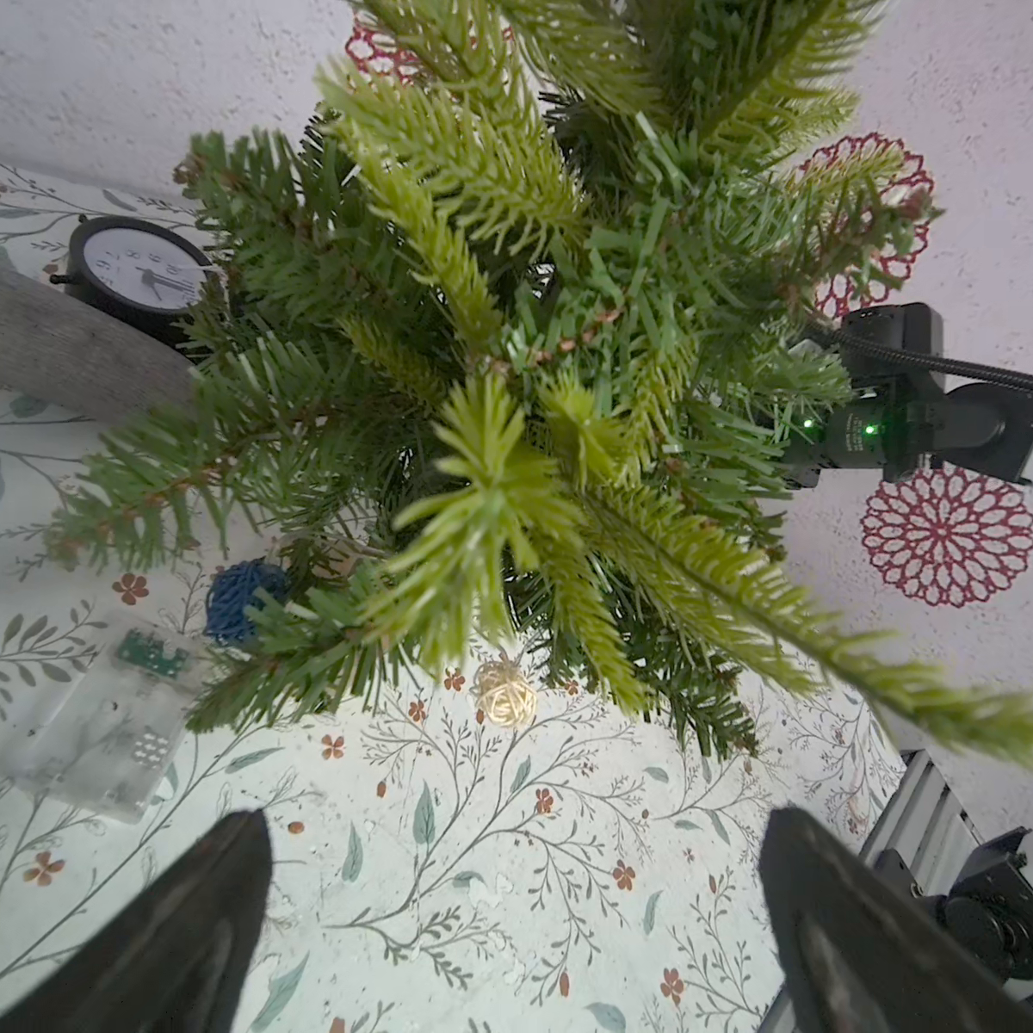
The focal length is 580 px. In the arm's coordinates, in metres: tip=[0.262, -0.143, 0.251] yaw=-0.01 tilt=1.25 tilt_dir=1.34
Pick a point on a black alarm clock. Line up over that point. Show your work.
Black alarm clock: at (137, 270)
Going straight down, the gripper lands at: (220, 970)
Error right in the image: about -0.171 m
Error up in the image: about 0.338 m
Image right, in the arm's axes = (cos(yaw), sin(yaw)) = (cos(-0.01), sin(-0.01)) = (1.000, -0.010)
Image up, in the arm's axes = (-sin(yaw), cos(yaw)) = (0.010, 1.000)
Move = error right * image right + error up * image up = -0.171 * (1.000, -0.010) + 0.338 * (0.010, 1.000) = (-0.168, 0.340) m
New position = tip + move = (0.262, -0.143) + (-0.168, 0.340) = (0.094, 0.197) m
Distance to move = sqrt((-0.168)^2 + 0.340^2) = 0.379 m
Already lined up (within 0.02 m)? 0.379 >= 0.02, so no
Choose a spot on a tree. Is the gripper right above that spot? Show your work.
Tree: at (453, 199)
Going straight down, the gripper lands at: (220, 970)
Error right in the image: about -0.044 m, after correcting for the viewing angle (in raw pixels, the point is right of the landing spot)
Error up in the image: about 0.090 m
Image right, in the arm's axes = (cos(yaw), sin(yaw)) = (cos(-0.01), sin(-0.01)) = (1.000, -0.010)
Image up, in the arm's axes = (-sin(yaw), cos(yaw)) = (0.010, 1.000)
Move = error right * image right + error up * image up = -0.044 * (1.000, -0.010) + 0.090 * (0.010, 1.000) = (-0.043, 0.090) m
New position = tip + move = (0.262, -0.143) + (-0.043, 0.090) = (0.219, -0.053) m
Distance to move = sqrt((-0.043)^2 + 0.090^2) = 0.100 m
Lined up (within 0.02 m)? 0.100 >= 0.02, so no
